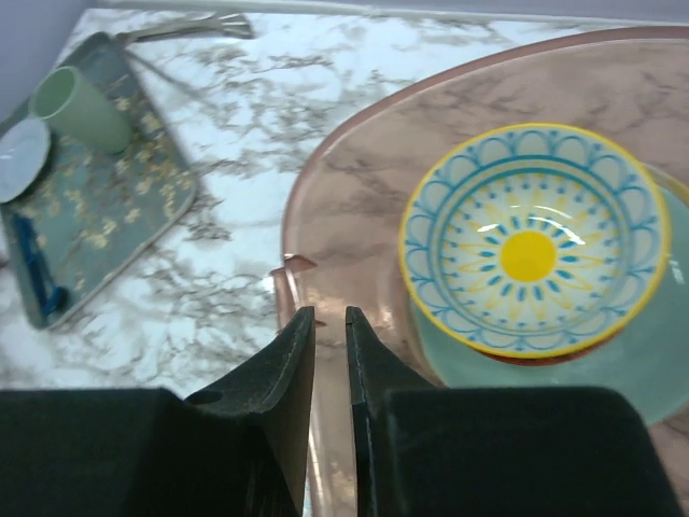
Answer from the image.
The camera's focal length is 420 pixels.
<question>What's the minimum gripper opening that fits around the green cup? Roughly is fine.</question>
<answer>7 cm</answer>
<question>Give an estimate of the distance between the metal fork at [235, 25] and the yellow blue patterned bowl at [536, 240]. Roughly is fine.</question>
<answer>55 cm</answer>
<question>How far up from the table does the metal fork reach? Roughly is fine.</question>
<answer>2 cm</answer>
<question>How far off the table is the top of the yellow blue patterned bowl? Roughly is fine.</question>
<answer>19 cm</answer>
